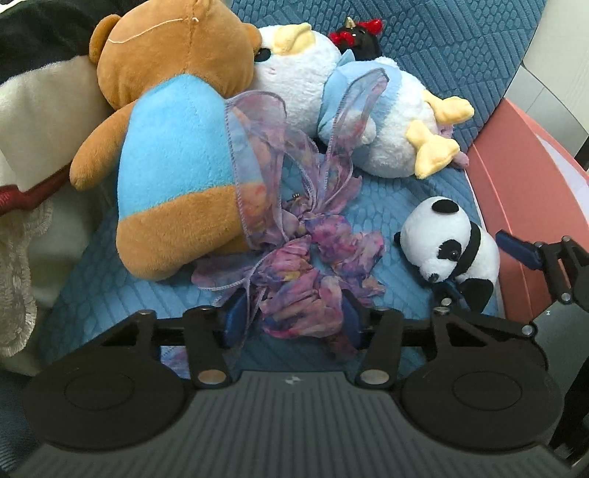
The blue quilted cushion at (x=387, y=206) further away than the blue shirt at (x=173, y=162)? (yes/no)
yes

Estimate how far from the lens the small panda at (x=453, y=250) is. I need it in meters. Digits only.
0.167

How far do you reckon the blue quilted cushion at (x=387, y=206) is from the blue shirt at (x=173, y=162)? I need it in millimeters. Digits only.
193

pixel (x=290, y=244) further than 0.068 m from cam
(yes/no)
yes

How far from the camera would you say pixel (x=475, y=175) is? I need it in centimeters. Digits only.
30.6

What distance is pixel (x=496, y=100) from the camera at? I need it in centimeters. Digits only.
24.3

